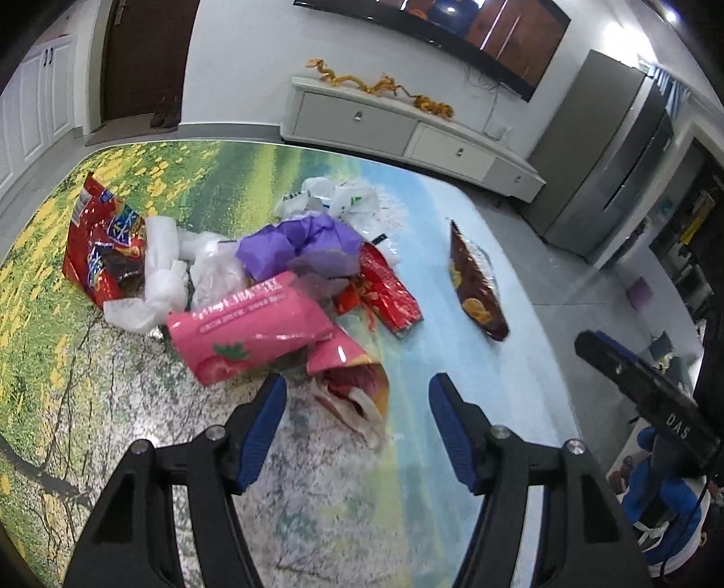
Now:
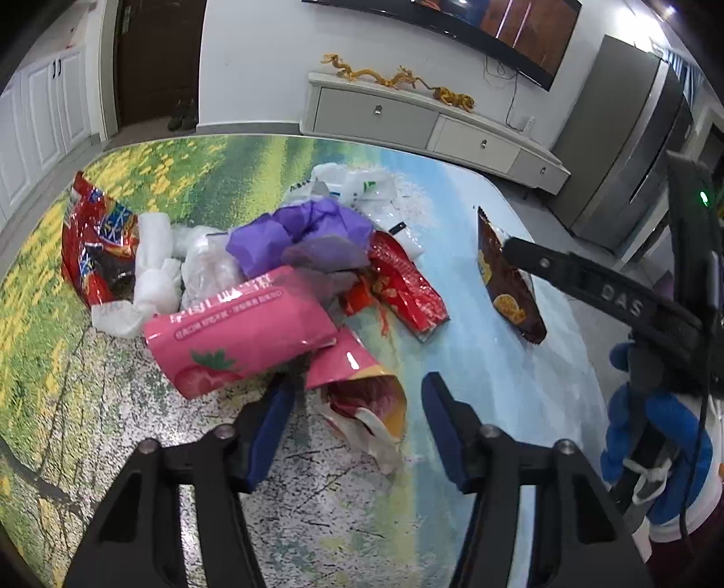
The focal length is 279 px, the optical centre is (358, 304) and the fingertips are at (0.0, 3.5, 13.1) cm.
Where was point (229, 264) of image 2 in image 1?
[235, 267]
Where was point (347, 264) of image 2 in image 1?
[343, 272]
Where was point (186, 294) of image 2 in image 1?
[197, 293]
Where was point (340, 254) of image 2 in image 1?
[338, 264]
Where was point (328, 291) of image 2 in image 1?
[327, 294]
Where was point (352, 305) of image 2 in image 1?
[343, 306]
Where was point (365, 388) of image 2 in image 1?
[353, 376]
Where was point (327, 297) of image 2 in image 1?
[325, 299]
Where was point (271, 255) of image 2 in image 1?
[276, 262]
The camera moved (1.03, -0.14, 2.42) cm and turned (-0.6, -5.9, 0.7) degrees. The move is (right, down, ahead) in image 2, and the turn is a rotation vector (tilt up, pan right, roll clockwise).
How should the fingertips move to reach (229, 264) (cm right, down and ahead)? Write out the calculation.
Same point in image 1: (235, 267)
Lens distortion: small
Corrected for the turn = (235, 267) rotated by (0.6, 5.9, -0.7) degrees = (267, 267)
Shift in x = 267 - 229 = 38 px
Pixels from centre = 267 - 358 = -91 px
Depth = (focal length * move right - pixels from centre * move ahead) / shift = (279 * 1.03 - (-91) * 2.42) / 38 = (287.37 - (-220.22)) / 38 = 507.59 / 38 = 13.4 cm
Right of the camera: about -6.8 cm
Down from the camera: about -2.1 cm
From the fingertips = (right, down, depth) - fingertips = (-6.8, -2.1, 13.4) - (0.0, 3.5, 13.1) = (-6.8, -5.6, 0.3) cm
Between the fingers? no
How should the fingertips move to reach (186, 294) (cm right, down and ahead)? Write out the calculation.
Same point in image 1: (197, 293)
Lens distortion: large, but it mostly cancels out here
Corrected for the turn = (197, 293) rotated by (0.6, 5.9, -0.7) degrees = (233, 292)
Shift in x = 233 - 186 = 47 px
Pixels from centre = 233 - 358 = -125 px
Depth = (focal length * move right - pixels from centre * move ahead) / shift = (279 * 1.03 - (-125) * 2.42) / 47 = (287.37 - (-302.5)) / 47 = 589.87 / 47 = 12.6 cm
Right of the camera: about -9.0 cm
Down from the camera: about -0.6 cm
From the fingertips = (right, down, depth) - fingertips = (-9.0, -0.6, 12.6) - (0.0, 3.5, 13.1) = (-9.0, -4.1, -0.5) cm
Between the fingers? no
